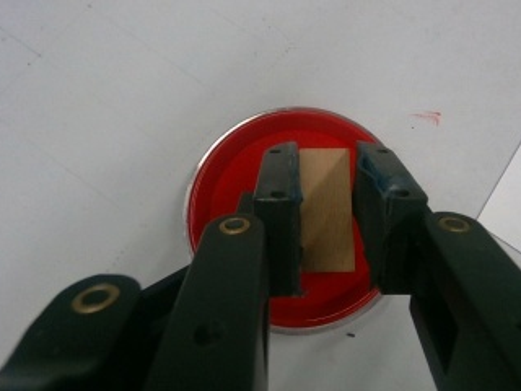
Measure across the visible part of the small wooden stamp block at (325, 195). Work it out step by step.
Physical size ≈ 3.2 cm
Opposite edges: (324, 148), (328, 272)
Size in the image = √((328 - 324)² + (272 - 148)²) = 124 px
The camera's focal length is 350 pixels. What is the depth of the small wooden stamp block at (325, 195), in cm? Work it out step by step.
Distance from the camera = focal length · physical size / size in the image = 350 · 3.2 / 124 = 9.0 cm
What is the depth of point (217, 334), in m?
0.050
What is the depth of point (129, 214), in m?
0.135
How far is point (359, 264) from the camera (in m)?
0.119
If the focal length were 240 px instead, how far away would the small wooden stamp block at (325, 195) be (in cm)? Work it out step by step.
Distance from the camera = focal length · physical size / size in the image = 240 · 3.2 / 124 = 6.2 cm
